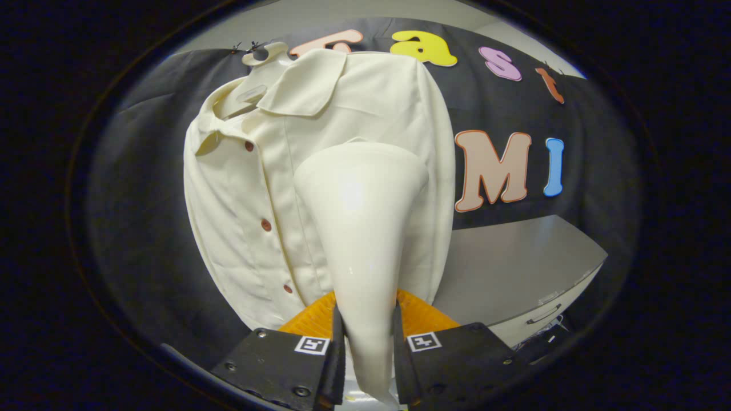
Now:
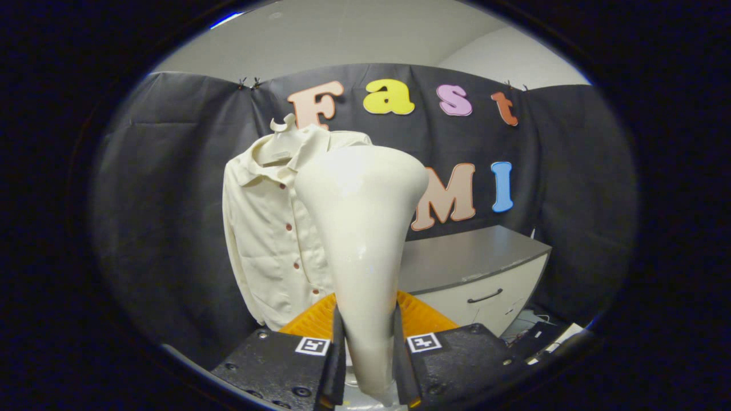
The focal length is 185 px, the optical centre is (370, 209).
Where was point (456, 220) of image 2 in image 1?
[506, 201]
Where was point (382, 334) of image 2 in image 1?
moved
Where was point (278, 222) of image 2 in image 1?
[248, 215]
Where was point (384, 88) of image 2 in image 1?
[415, 38]
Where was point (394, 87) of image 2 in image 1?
[429, 39]
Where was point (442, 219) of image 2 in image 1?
[491, 199]
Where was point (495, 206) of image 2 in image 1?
[546, 190]
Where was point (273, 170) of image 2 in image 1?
[237, 121]
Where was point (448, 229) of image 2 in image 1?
[496, 213]
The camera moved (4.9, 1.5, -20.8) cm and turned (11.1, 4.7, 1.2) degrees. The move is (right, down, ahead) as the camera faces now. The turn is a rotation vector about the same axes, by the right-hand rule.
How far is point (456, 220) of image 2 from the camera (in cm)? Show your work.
Match in image 1: (506, 201)
Lens distortion: too large to triangulate
Estimated depth ≈ 74.0 cm
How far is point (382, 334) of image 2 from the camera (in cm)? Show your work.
Match in image 1: it moved, so can't triangulate
Estimated depth ≈ 9.1 cm
